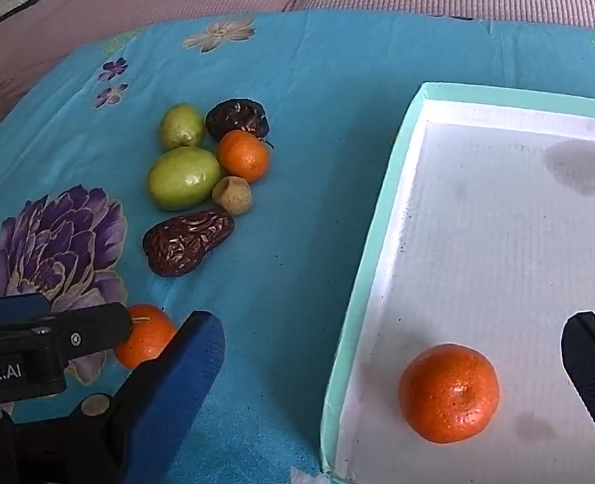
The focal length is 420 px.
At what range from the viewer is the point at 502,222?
0.206 meters

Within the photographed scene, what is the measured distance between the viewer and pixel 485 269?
0.633 feet

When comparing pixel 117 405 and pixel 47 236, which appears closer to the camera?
pixel 117 405

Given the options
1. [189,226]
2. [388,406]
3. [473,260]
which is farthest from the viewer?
[189,226]

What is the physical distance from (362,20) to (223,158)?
234 millimetres

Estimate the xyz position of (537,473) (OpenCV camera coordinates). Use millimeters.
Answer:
(91, 99, 133)

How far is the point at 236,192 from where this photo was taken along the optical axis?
0.247 metres

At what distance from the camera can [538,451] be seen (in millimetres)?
138

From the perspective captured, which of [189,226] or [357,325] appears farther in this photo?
[189,226]

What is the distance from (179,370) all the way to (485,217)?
0.590 ft

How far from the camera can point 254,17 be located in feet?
1.447

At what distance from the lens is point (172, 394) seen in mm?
88

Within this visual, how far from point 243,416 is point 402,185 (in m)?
0.148

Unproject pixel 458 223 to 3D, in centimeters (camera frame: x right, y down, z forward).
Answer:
(8.5, -0.9, 21.3)

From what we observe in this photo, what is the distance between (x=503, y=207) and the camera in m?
0.211

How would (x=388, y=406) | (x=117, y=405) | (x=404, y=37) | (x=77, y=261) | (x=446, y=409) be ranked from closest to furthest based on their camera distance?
(x=117, y=405)
(x=446, y=409)
(x=388, y=406)
(x=77, y=261)
(x=404, y=37)

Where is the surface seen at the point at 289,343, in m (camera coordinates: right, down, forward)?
(-0.005, 0.049, 0.199)

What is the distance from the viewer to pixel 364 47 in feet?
1.141

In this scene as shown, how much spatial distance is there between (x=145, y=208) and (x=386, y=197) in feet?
0.555

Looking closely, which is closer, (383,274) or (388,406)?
(388,406)

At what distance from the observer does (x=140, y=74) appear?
41.4cm

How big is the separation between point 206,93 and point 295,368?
264mm

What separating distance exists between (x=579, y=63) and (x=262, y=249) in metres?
0.301
